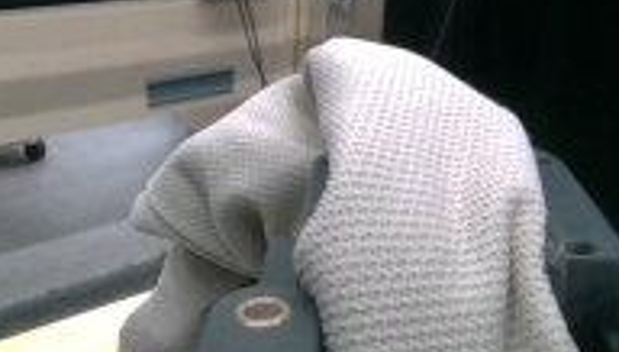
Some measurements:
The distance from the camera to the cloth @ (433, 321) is 2.9 inches.
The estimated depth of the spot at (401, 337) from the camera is 2.9 inches.
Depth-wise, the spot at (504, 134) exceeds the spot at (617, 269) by 0.8 inches.
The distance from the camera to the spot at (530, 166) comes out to 3.7 inches.
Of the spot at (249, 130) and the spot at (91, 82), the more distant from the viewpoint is the spot at (91, 82).
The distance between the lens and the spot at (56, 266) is 63.4 inches.
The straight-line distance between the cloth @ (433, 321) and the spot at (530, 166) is 1.2 inches.
